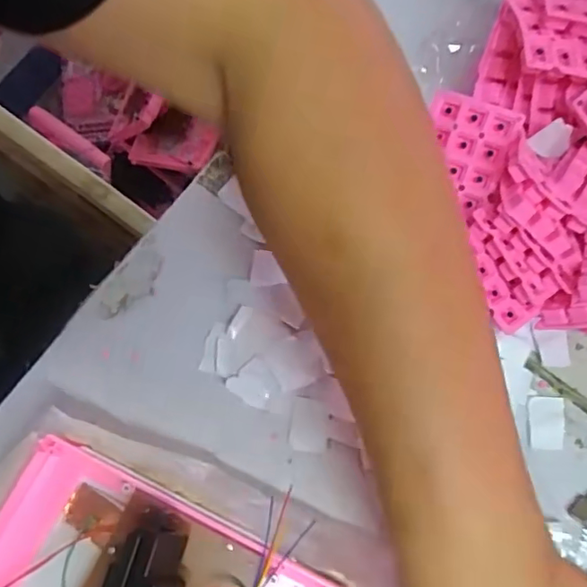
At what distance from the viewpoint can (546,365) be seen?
31.1 centimetres

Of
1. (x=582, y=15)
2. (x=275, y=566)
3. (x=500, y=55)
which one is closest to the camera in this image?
(x=275, y=566)

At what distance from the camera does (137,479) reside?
0.25 metres

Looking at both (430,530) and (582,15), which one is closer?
(430,530)

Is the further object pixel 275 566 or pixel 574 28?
pixel 574 28

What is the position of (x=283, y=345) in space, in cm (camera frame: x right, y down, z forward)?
(-0.6, 3.0, 31.3)

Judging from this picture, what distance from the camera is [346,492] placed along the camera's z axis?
0.29m

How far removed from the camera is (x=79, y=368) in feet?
1.01

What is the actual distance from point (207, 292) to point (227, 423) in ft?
0.25

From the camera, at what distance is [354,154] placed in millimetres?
204

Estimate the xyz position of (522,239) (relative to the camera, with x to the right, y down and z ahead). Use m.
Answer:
(0.119, -0.027, 0.296)

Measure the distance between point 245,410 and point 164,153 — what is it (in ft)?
2.12

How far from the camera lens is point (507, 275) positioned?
30.1 cm

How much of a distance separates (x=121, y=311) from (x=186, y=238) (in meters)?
0.06

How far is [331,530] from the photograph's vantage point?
27.6cm

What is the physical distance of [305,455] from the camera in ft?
0.98

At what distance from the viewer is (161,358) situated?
312mm

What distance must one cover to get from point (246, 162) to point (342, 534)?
189 mm

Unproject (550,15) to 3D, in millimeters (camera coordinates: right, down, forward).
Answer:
(123, -131, 284)

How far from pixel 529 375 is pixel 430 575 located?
163mm

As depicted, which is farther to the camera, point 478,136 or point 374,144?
point 478,136

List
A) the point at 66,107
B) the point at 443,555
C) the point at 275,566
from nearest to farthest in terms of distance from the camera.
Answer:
the point at 443,555, the point at 275,566, the point at 66,107

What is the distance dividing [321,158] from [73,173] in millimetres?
499
